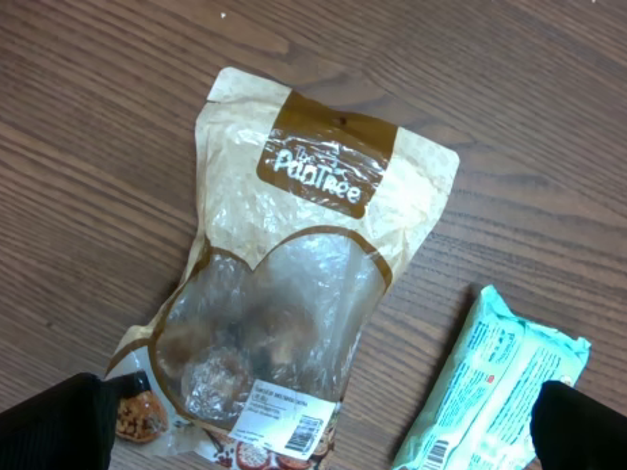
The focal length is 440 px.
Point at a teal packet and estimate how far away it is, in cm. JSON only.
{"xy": [467, 449], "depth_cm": 26.3}
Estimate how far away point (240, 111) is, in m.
0.246
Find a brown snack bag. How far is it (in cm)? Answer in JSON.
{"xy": [325, 183], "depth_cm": 25.3}
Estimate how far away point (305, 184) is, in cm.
25.0
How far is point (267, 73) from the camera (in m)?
0.269
